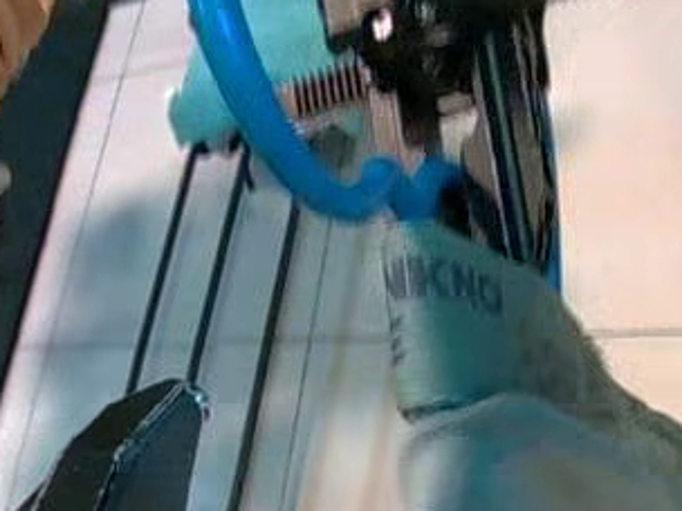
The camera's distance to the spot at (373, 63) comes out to 204 mm.
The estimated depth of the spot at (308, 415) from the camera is 1143 mm.
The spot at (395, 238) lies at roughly 160 mm from the camera.
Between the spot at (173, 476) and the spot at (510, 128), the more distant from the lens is the spot at (510, 128).
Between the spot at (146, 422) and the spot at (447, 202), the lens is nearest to the spot at (146, 422).
